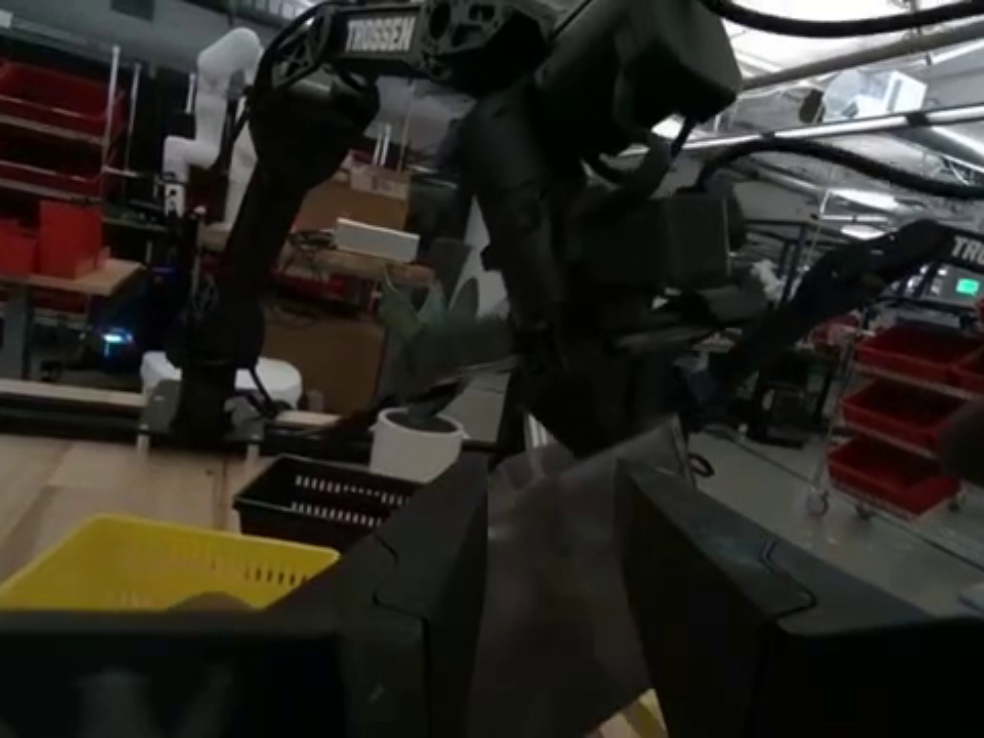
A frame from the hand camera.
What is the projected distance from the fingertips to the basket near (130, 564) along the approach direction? 22.1 cm
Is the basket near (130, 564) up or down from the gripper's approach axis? Down
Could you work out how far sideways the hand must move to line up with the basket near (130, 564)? Left 22.4 cm
